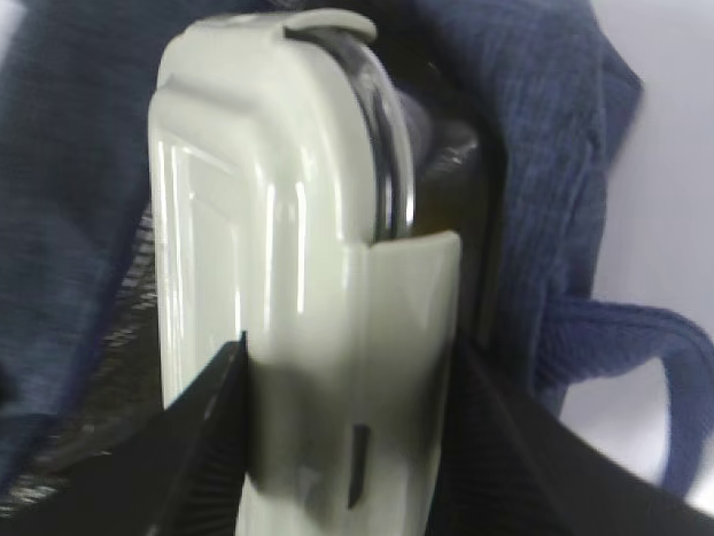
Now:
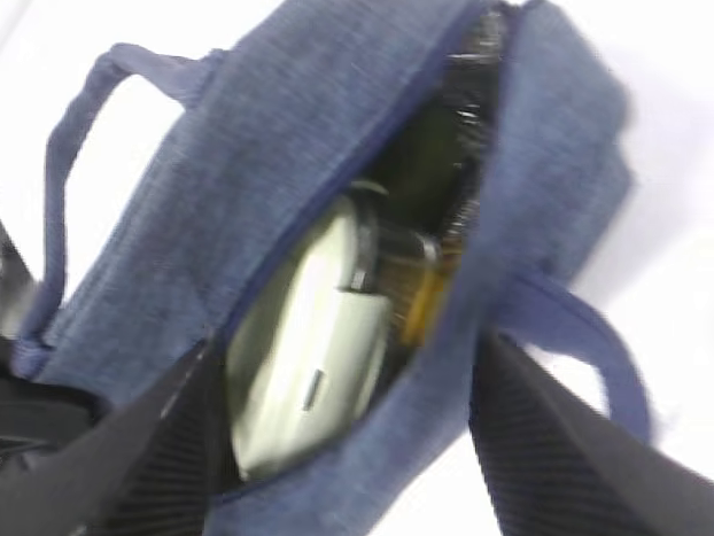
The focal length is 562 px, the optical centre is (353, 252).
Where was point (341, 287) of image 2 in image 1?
moved
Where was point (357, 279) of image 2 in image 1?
moved
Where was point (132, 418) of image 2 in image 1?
on the gripper
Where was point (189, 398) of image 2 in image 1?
on the gripper
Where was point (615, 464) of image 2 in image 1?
on the gripper
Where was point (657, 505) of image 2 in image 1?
on the gripper
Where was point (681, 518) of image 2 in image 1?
on the gripper
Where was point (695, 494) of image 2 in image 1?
on the gripper
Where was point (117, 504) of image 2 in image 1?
on the gripper
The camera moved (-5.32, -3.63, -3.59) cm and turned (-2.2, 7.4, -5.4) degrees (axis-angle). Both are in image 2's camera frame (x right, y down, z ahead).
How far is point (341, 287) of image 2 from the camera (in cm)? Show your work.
Match in image 1: it moved, so can't triangulate
Depth ≈ 20.2 cm
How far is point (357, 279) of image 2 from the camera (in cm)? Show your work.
Match in image 1: it moved, so can't triangulate
Depth ≈ 20.4 cm
